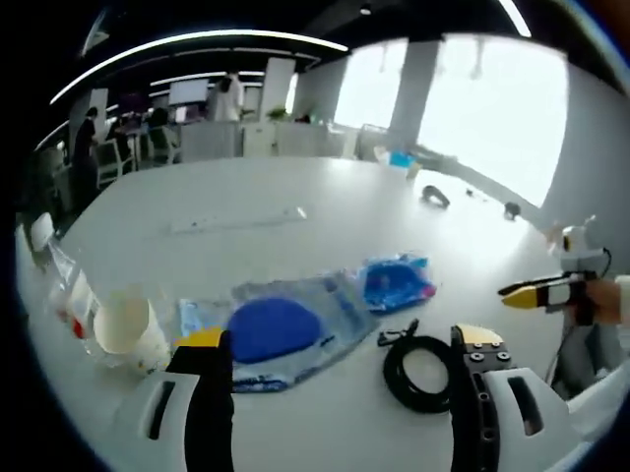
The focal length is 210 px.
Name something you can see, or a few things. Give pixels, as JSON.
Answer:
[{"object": "black coiled cable", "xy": [418, 369]}, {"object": "crumpled clear plastic bottle", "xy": [69, 290]}, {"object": "white paper cup", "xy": [124, 322]}]

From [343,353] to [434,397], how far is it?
116mm

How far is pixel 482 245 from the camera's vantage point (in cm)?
50.9

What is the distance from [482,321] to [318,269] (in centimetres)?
29.1

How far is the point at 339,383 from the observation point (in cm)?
17.6

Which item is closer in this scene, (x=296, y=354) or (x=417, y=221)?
(x=296, y=354)

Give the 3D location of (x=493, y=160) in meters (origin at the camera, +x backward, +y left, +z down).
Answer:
(-1.561, -1.624, -0.826)

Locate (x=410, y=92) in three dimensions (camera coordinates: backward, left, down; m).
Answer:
(-2.187, -1.041, -2.030)

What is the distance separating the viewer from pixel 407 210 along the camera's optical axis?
59.7 cm

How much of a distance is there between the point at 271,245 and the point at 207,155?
126.4 cm

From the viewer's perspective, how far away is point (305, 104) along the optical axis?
4.766 m

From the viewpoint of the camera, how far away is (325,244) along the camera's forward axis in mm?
375

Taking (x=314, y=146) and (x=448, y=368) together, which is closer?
(x=448, y=368)

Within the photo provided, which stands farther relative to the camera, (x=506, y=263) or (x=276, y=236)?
(x=506, y=263)

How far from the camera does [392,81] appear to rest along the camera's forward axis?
94.90 inches

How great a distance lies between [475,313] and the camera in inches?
11.10

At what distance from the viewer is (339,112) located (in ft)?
12.141

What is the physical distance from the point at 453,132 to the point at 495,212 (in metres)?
1.525
